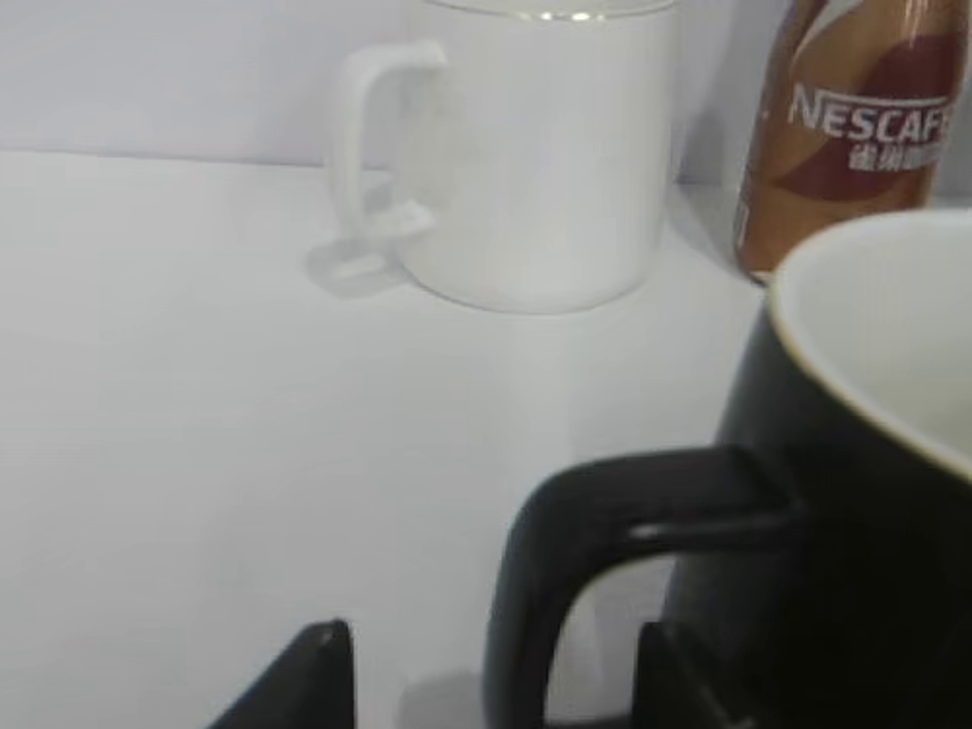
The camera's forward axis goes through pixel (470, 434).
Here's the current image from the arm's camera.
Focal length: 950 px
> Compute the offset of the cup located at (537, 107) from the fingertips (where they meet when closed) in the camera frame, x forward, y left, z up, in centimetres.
14.3, -1.6, 12.1
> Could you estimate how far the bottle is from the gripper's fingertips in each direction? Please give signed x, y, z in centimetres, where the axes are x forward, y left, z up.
15.3, -11.0, 13.4
